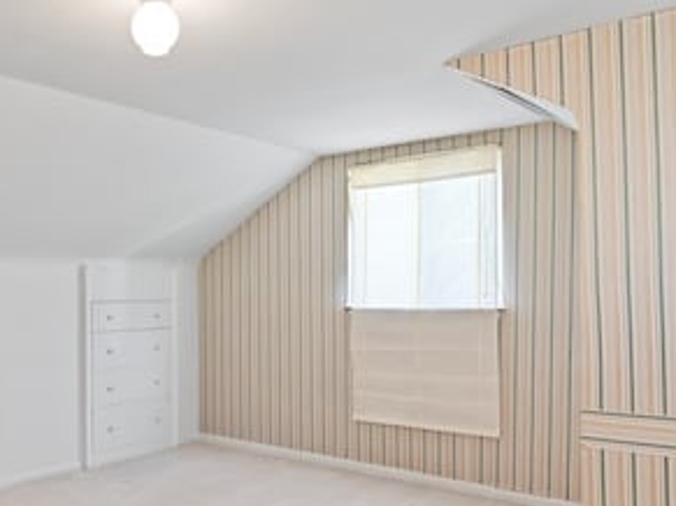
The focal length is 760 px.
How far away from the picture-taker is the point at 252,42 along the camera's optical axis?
2.87m

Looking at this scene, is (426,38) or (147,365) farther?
(147,365)

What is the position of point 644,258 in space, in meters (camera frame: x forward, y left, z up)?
(2.79, -1.00, -0.03)

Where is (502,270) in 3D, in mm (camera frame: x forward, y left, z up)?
(4521, -896, -110)

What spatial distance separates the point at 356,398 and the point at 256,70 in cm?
250

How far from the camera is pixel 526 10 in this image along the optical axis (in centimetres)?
274

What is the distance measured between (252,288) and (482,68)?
2.77m

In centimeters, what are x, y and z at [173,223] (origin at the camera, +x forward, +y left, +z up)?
(494, 110, 19)

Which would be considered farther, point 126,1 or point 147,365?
point 147,365

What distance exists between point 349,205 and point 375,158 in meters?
0.33

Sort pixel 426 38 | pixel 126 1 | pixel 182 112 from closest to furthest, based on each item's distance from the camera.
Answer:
pixel 126 1
pixel 426 38
pixel 182 112

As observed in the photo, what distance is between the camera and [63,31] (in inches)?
103

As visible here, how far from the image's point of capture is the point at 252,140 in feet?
15.0

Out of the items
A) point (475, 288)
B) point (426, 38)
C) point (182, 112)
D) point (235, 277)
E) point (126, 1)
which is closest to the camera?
point (126, 1)

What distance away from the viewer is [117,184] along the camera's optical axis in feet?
13.8

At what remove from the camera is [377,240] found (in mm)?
4943

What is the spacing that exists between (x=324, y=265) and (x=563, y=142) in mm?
1646

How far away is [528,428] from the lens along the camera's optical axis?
4415 mm

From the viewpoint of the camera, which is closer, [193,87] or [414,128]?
[193,87]

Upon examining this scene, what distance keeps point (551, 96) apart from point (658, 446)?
1.30 metres

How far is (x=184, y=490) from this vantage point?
431 centimetres

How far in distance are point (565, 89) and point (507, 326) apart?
5.91ft

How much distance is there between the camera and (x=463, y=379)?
181 inches
